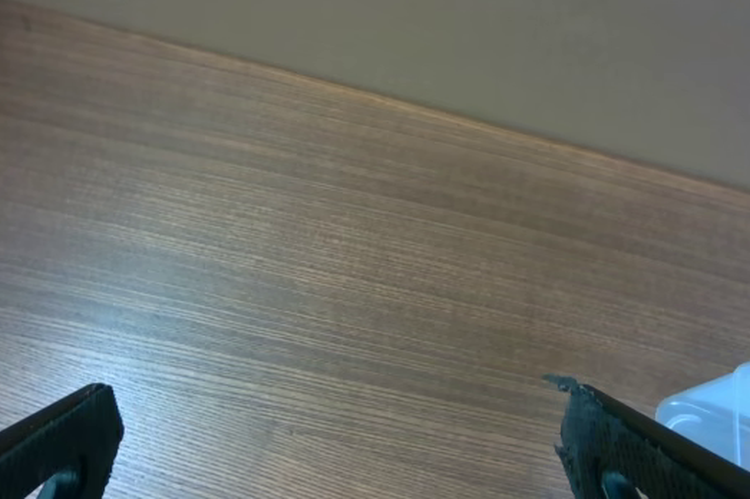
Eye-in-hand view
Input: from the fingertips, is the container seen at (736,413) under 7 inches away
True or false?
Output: false
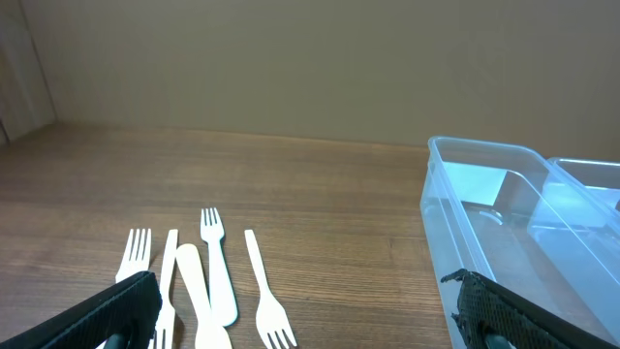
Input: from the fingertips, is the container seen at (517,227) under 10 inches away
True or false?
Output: false
